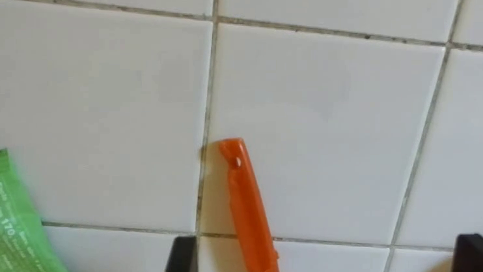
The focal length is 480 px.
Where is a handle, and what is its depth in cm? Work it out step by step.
Pixel: (253, 229)
Edges: (236, 230), (268, 221)
Size in the image = √((268 − 236)² + (230 − 221)²) = 33 px
Physical size ≈ 1.8 cm
Distance from the camera = focal length × physical size ÷ size in the image = 480 × 1.8 ÷ 33 = 26.2 cm
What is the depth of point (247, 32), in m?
0.22
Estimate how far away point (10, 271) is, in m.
0.25
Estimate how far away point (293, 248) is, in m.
0.27
